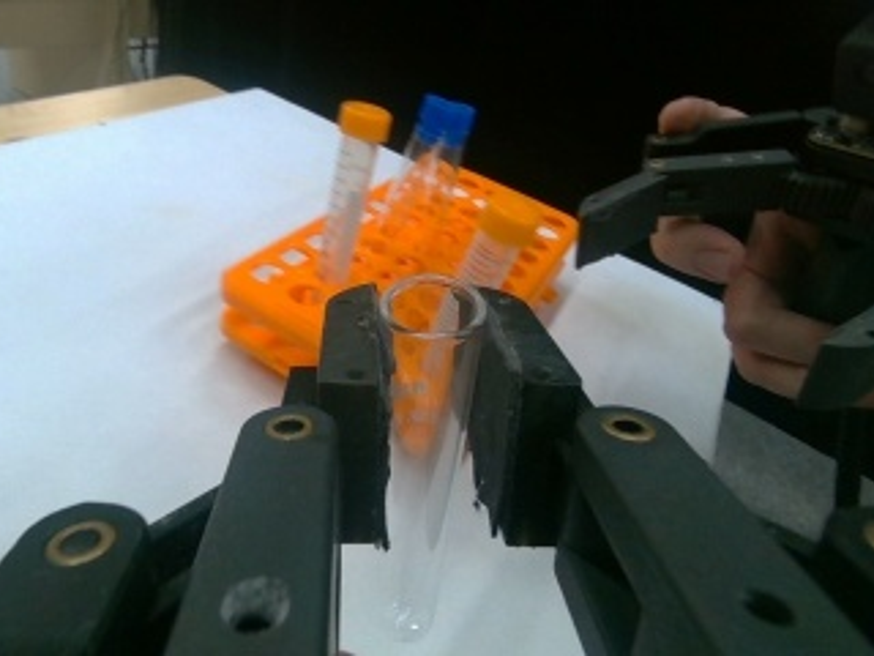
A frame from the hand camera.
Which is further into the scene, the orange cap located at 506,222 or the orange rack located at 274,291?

the orange rack

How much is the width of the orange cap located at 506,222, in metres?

0.018m

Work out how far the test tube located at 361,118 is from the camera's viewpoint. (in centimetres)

24.8cm

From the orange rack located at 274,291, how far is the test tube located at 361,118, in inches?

3.4in

